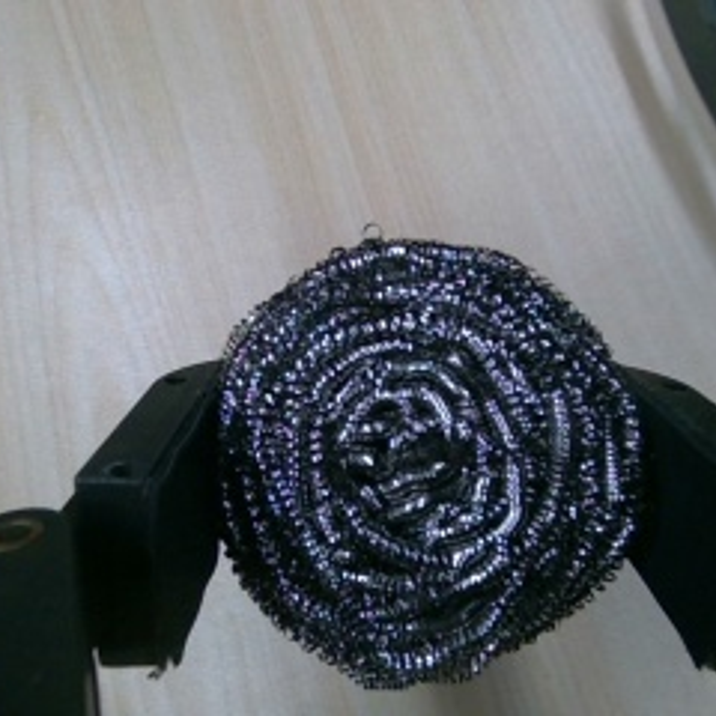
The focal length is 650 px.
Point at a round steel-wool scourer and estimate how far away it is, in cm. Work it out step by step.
Location: (434, 437)
Opposite edges: (431, 243), (431, 678)
Size in the image = 678 - 243 = 435 px
Real size ≈ 4.8 cm
Depth = focal length * real size / size in the image = 650 * 4.8 / 435 = 7.2 cm
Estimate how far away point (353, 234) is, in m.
0.163
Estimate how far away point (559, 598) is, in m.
0.071
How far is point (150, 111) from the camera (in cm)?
17.3
